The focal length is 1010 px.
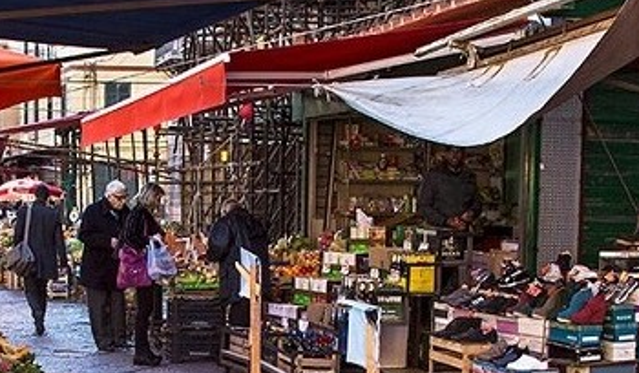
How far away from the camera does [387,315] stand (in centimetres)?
968

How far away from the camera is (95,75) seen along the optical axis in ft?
94.1

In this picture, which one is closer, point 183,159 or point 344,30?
point 344,30

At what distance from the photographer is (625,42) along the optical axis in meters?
5.47

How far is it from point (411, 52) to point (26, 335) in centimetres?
702

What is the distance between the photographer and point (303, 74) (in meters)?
9.20

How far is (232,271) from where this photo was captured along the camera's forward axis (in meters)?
10.8

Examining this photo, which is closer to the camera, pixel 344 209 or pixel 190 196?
pixel 344 209

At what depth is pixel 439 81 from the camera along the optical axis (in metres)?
8.07

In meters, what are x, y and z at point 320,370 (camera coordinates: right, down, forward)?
(0.01, 1.68, 9.24)

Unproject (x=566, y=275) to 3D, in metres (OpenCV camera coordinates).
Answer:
(1.94, 0.70, 8.10)

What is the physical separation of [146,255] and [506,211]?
3960 mm

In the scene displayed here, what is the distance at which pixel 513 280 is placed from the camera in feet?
27.6

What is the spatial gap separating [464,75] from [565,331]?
80.6 inches

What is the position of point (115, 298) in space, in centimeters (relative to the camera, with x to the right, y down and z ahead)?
(-244, 135, 1196)

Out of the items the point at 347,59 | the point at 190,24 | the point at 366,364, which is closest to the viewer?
the point at 366,364

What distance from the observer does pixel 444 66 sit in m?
10.8

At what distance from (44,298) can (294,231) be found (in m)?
3.62

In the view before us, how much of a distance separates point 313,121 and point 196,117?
490cm

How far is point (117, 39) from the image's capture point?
18.9 feet

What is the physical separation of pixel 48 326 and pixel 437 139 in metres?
8.67

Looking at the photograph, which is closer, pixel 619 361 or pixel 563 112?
pixel 619 361

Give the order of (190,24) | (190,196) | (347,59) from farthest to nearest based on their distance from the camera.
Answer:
(190,196) → (347,59) → (190,24)
